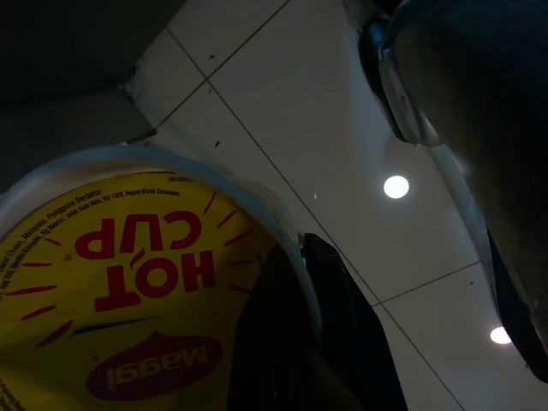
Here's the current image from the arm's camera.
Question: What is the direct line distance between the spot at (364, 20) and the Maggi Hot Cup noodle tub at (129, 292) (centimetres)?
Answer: 60.9 cm

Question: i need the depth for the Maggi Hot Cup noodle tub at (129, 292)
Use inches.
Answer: 3.9 in

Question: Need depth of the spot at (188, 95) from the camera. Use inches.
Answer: 27.1 in

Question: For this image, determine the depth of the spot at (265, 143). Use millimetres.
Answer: 691 mm

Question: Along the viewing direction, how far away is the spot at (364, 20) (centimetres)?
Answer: 57.7 cm

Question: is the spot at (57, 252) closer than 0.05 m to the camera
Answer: No

